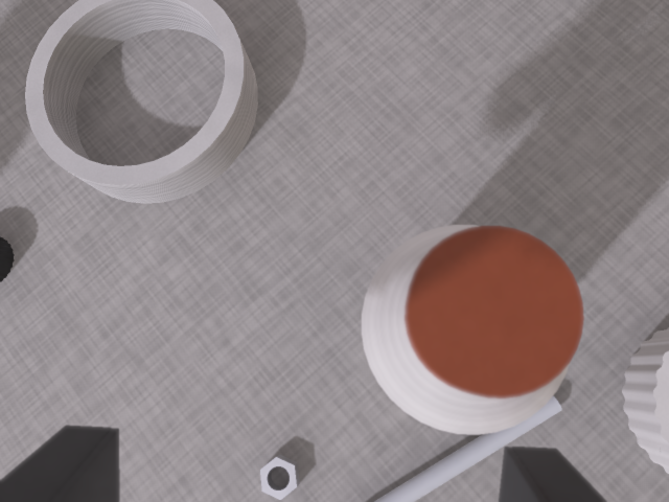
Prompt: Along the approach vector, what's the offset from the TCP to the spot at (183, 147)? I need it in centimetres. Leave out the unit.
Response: 12

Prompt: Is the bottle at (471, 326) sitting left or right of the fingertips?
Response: right

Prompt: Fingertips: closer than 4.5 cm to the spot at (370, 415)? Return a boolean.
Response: False

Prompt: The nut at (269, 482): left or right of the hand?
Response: left

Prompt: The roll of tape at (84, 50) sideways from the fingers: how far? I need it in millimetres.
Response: left 104

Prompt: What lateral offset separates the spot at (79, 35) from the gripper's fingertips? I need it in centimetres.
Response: left 10

